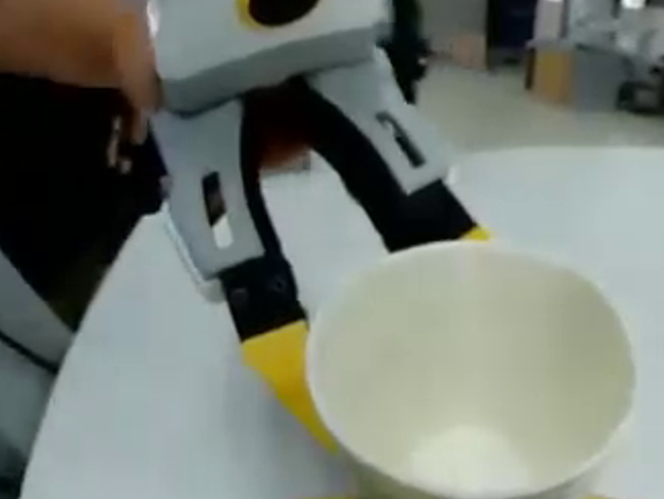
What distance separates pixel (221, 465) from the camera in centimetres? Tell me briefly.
From the viewpoint of this photo, pixel (221, 465) is 21.1 cm away.
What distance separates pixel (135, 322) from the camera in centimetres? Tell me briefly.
From the viewpoint of this photo, pixel (135, 322) is 34.3 cm away.
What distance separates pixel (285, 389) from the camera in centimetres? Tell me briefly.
From the viewpoint of this photo, pixel (285, 389) is 11.8 cm away.
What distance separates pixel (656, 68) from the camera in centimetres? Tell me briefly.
From the viewpoint of this photo, pixel (656, 68) is 407.3 cm away.
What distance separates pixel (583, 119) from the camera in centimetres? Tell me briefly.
From the viewpoint of this photo, pixel (583, 119) is 388.7 cm away.
